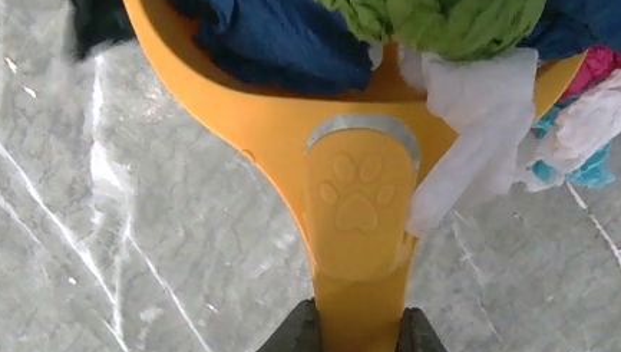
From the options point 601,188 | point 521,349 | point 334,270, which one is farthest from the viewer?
point 521,349

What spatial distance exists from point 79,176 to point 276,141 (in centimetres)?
10.7

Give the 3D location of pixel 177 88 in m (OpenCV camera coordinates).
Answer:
(-0.026, -0.017, 0.133)

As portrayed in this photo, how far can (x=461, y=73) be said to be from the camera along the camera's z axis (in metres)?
0.111

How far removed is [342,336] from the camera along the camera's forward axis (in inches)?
4.96

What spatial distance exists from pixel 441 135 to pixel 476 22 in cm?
2.9

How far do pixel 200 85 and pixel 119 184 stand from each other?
93mm

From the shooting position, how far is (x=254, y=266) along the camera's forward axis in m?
0.218

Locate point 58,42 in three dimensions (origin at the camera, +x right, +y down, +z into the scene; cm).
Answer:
(-7.3, -3.9, 19.9)

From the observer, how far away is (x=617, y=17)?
10.5cm

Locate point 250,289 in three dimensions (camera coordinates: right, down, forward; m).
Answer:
(-0.021, 0.040, 0.222)

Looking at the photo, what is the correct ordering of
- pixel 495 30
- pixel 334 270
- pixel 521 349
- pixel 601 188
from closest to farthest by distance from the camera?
pixel 495 30, pixel 334 270, pixel 601 188, pixel 521 349

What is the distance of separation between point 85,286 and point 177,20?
0.128 meters

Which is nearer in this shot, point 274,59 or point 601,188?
point 274,59

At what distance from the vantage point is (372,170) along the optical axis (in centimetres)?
11.6

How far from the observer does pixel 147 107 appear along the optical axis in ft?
0.663

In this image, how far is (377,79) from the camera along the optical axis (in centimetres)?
13.5

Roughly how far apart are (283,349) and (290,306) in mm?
115

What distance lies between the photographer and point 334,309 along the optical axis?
0.411 ft

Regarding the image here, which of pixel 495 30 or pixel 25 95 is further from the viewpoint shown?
pixel 25 95

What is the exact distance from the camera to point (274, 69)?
5.39 inches

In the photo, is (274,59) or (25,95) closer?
(274,59)

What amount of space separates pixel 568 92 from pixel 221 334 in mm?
149
